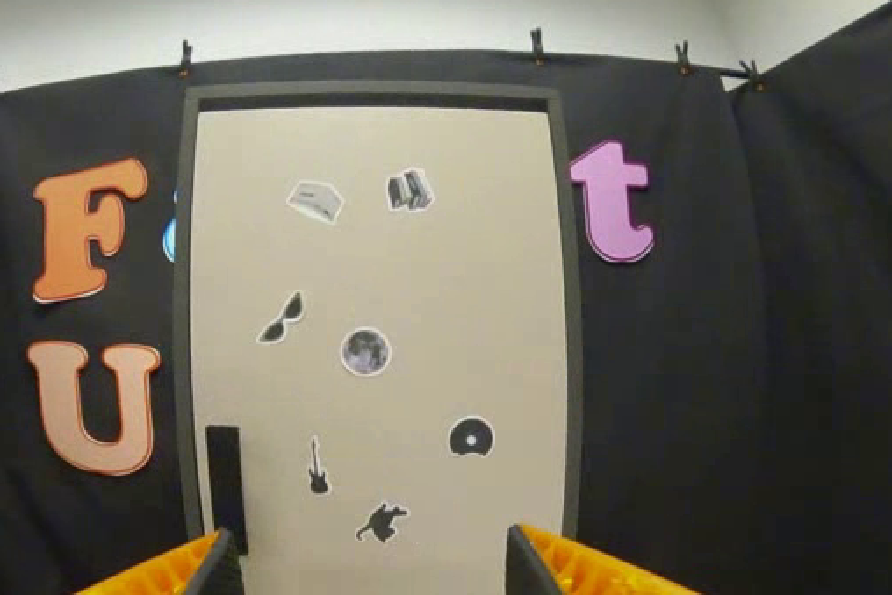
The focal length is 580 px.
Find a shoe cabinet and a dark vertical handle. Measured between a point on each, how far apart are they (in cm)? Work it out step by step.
Shoe cabinet: pixel (381, 416), depth ~ 48.4 cm
Dark vertical handle: pixel (225, 485), depth ~ 45.6 cm
Gap in the image plane ~ 14.9 cm
Depth gap = 48.4 - 45.6 = 2.8 cm
Distance = sqrt(gap in the image plane**2 + depth gap**2) = sqrt(14.9**2 + 2.8**2) = 15.2 cm
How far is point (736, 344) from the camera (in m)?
1.060
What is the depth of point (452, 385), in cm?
49.0
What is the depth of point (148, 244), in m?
1.017
